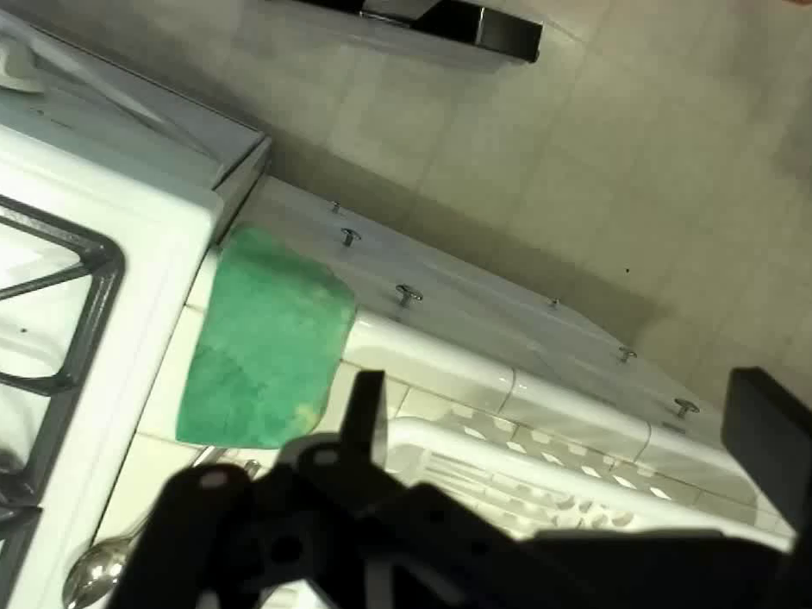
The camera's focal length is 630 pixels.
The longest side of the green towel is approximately one hundred sixty-two millimetres.
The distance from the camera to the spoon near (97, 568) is five hundred thirteen millimetres.
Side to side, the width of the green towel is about one hundred seven millimetres.
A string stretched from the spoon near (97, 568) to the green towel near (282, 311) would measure two hundred fifty-nine millimetres.
